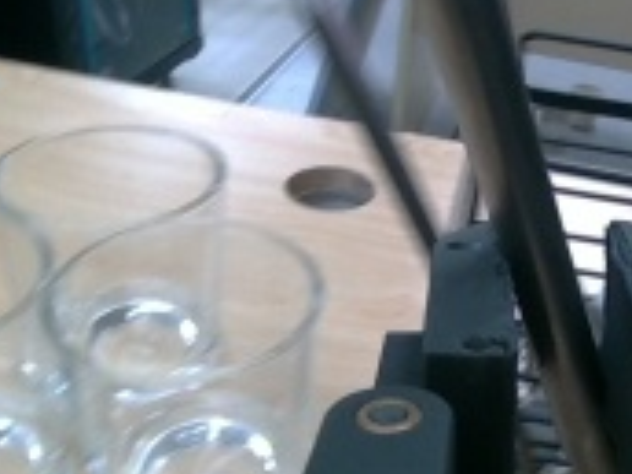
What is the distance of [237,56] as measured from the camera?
236.8 cm

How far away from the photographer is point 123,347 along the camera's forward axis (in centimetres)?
27.1

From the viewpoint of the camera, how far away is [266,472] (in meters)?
0.240

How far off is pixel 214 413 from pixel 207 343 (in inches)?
2.77

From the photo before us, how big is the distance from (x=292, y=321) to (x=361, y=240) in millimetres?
154

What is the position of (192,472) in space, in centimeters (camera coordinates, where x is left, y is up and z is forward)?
(3.2, -6.5, 23.0)

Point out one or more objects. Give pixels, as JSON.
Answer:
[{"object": "metal utensil handle", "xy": [479, 79]}]

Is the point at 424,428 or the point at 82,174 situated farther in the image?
the point at 82,174

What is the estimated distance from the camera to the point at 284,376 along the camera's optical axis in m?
0.220

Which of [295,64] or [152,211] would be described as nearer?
[152,211]

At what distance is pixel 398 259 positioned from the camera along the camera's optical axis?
1.287 feet

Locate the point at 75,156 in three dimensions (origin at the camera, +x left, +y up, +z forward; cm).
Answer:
(8.4, 2.9, 31.2)

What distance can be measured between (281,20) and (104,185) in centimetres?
243.5

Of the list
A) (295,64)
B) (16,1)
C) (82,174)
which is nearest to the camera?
(82,174)

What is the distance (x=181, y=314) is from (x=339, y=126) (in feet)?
0.868

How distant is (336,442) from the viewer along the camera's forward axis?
2.63 inches

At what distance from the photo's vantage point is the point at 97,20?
70.90 inches

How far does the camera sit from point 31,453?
0.279m
